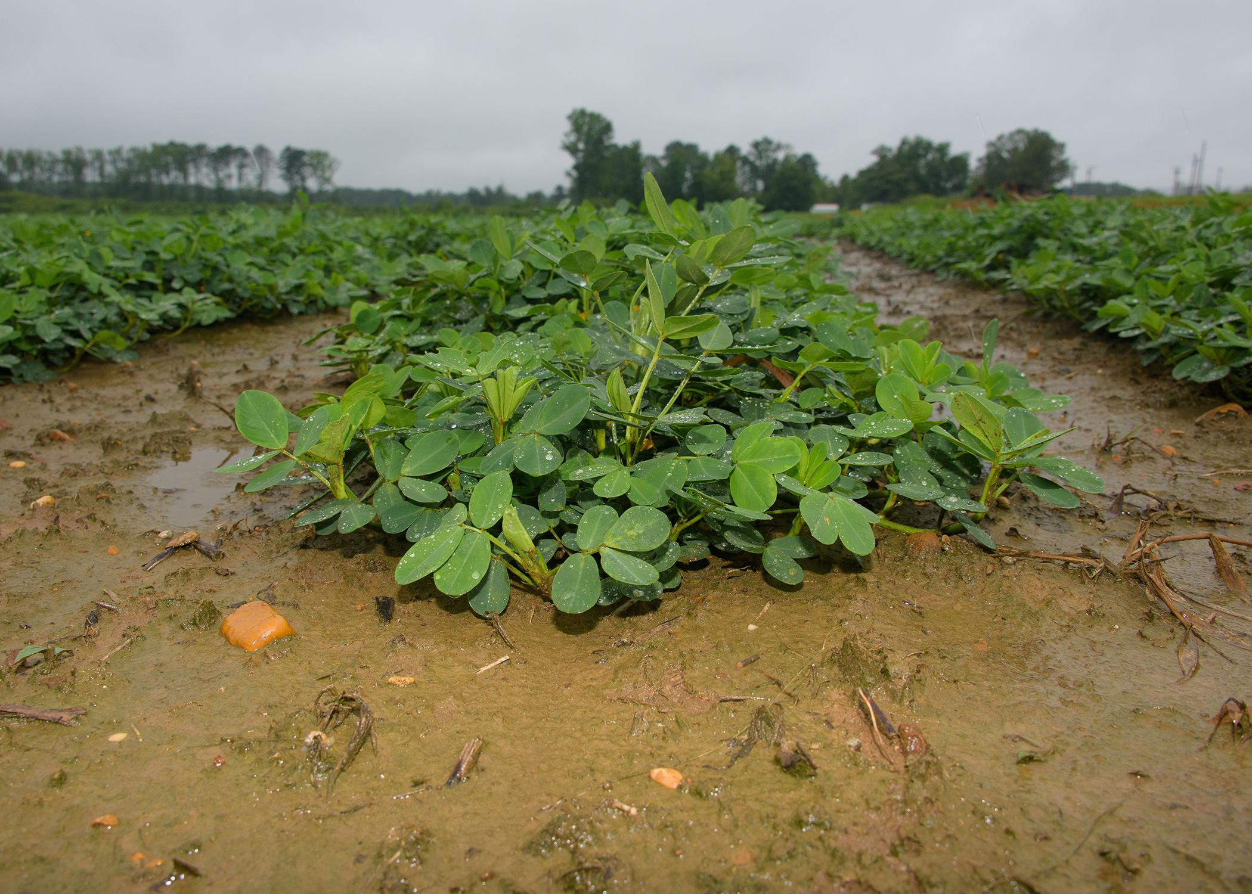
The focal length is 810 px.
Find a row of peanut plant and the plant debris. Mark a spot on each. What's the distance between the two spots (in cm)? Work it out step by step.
Row of peanut plant: at (641, 408), depth ≈ 56.8 cm
Plant debris: at (332, 720), depth ≈ 42.0 cm
Difference across the image ≈ 23.5 cm
Depth difference = 56.8 - 42.0 = 14.8 cm
Total distance = √(difference across the image² + depth difference²) = √(23.5² + 14.8²) = 27.8 cm
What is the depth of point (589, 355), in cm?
58.5
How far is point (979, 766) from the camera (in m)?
0.389
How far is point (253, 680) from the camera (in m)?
0.450
